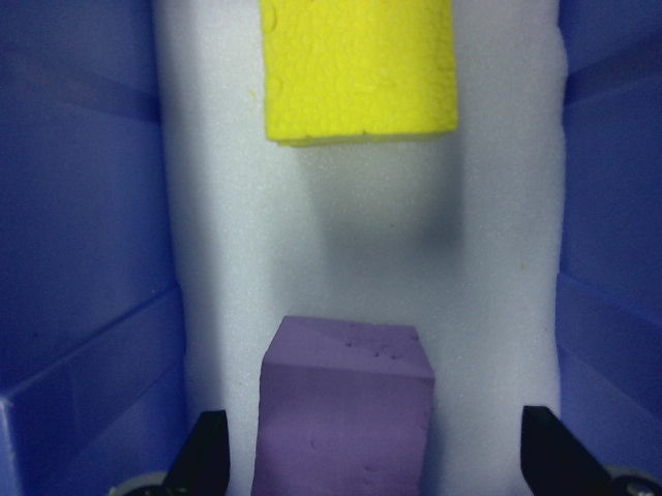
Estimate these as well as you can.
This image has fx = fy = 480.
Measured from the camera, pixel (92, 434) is 15.0 centimetres away.
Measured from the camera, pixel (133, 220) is 18.3 centimetres away.
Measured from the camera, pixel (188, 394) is 22.2 centimetres away.
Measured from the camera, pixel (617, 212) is 16.4 centimetres away.
